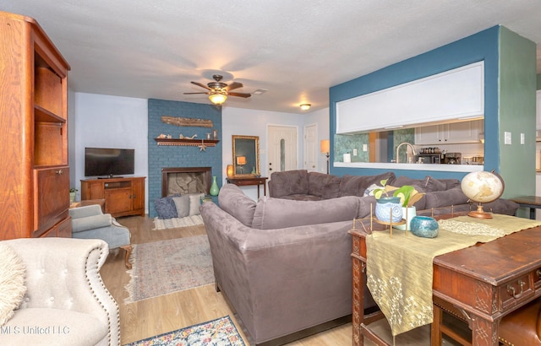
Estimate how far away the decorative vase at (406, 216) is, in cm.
142.7
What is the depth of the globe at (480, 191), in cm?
162.2
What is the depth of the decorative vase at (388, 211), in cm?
138.0
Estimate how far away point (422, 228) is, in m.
1.306
